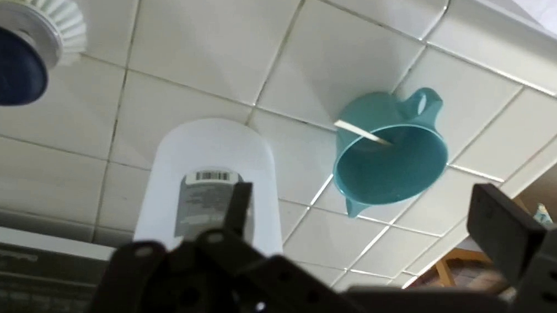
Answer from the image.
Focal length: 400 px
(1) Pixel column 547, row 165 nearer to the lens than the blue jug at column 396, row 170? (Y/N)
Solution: N
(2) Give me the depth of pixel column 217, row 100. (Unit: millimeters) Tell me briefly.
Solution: Estimated at 363 mm.
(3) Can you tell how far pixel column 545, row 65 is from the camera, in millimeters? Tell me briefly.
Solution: Estimated at 349 mm.
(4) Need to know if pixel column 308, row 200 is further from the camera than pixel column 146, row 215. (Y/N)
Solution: Y
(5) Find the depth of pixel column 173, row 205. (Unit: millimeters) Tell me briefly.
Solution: Approximately 292 mm.
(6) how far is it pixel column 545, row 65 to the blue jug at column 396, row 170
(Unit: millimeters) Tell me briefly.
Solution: roughly 157 mm
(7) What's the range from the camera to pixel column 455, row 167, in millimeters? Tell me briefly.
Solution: 435 mm or so.
